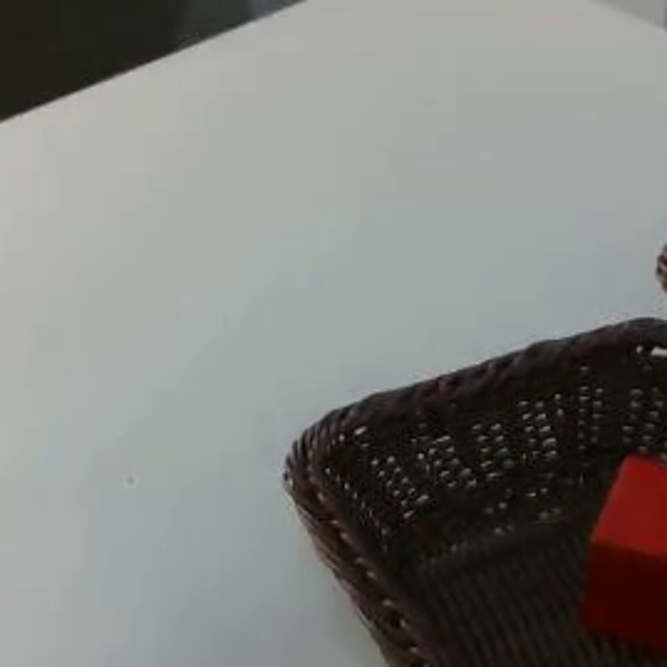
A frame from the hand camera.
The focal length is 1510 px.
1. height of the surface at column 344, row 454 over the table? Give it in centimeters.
The surface at column 344, row 454 is 5.5 cm above the table.
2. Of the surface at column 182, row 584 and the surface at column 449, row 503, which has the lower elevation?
Of the surface at column 182, row 584 and the surface at column 449, row 503, the surface at column 182, row 584 is lower.
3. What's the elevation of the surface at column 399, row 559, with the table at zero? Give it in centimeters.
The surface at column 399, row 559 is 1.5 cm above the table.
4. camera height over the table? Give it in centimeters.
The lens's height over the table is 44.7 cm.
